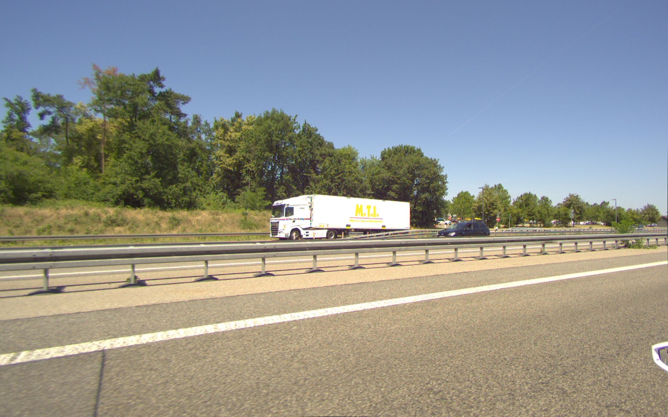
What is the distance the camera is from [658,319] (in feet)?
16.2

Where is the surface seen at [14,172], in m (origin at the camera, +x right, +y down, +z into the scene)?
(-36.07, -4.19, 38.32)

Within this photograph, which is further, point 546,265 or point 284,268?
point 546,265

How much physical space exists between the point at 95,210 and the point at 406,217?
1234 inches

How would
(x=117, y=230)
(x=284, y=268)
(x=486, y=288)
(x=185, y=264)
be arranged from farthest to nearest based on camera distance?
(x=117, y=230) → (x=185, y=264) → (x=284, y=268) → (x=486, y=288)

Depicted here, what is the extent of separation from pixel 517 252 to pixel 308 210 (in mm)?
20845

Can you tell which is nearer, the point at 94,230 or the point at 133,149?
the point at 94,230

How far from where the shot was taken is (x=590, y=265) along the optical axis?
393 inches

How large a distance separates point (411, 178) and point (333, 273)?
5411 cm

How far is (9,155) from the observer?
37104 mm

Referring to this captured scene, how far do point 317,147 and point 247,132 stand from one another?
12.4 meters

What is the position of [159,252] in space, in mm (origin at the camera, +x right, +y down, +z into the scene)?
(-3501, 790, 6761)

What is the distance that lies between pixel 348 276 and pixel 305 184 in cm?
4709

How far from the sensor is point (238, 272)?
797cm

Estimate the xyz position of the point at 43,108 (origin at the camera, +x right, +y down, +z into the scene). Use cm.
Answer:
(-4192, -1406, 4903)

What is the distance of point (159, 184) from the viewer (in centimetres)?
3984

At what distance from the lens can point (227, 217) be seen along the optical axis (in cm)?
3724

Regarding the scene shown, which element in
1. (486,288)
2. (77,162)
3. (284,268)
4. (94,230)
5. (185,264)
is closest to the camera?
(486,288)

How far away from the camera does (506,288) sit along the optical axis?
6.72m

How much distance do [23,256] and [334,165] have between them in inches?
1677

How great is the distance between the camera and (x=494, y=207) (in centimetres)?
7031

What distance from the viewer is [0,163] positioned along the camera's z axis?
35.4 meters

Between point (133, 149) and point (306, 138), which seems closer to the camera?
point (133, 149)
